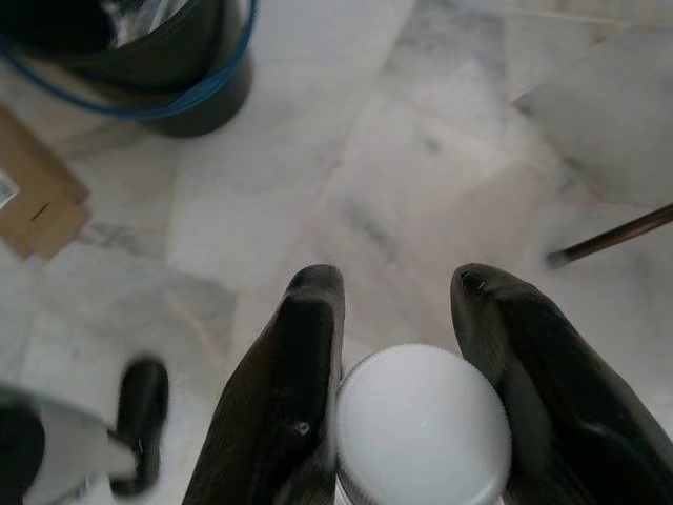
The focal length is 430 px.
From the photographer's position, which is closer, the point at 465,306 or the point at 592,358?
the point at 592,358

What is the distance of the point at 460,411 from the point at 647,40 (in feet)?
3.428

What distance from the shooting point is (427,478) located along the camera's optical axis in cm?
6.0

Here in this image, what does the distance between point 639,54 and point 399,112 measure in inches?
20.29

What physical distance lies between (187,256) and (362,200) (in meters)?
0.292

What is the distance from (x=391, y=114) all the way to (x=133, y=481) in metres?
0.652

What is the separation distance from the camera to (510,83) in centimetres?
72.1

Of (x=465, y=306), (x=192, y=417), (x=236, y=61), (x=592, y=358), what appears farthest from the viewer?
(x=192, y=417)

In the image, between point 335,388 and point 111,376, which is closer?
point 335,388

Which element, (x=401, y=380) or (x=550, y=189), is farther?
(x=550, y=189)

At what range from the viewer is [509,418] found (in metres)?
0.066

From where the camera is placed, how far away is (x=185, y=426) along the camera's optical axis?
64.5 centimetres

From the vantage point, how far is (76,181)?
2.284 feet

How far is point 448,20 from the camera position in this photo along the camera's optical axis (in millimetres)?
722

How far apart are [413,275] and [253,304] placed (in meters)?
0.254

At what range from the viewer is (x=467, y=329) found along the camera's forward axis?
8.8 cm

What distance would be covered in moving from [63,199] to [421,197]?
0.575m

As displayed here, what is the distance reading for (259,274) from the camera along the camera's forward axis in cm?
67.1

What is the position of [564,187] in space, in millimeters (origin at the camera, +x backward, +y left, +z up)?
(-712, -381, 97)

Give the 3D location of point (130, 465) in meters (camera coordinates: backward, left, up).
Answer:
(-0.530, 0.258, -0.276)

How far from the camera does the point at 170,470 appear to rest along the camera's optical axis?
0.638 meters

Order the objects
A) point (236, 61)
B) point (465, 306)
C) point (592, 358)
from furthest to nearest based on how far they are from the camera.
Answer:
point (236, 61) > point (465, 306) > point (592, 358)

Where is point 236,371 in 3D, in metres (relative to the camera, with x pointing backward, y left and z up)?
(-0.066, 0.016, -0.020)
